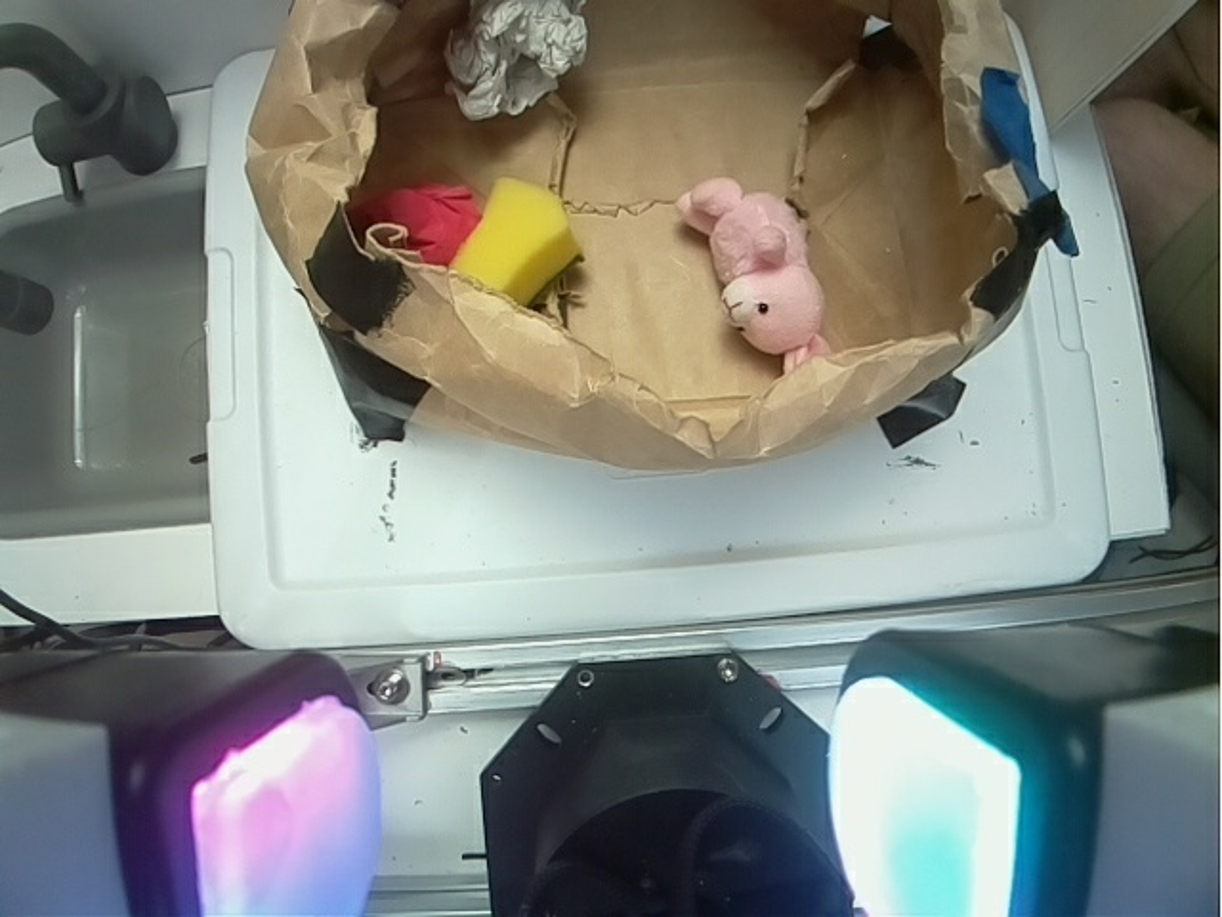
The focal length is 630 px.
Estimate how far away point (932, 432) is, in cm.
28.1
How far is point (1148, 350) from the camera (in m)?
0.283
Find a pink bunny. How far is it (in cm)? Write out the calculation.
Pixel: (757, 239)
Opposite edges: (726, 286), (806, 249)
Span in pixels = √((806 - 726)² + (286 - 249)²) = 88 px
Actual span ≈ 3.4 cm
Depth = focal length × actual span / span in pixels = 630 × 3.4 / 88 = 24.3 cm
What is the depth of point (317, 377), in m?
0.292
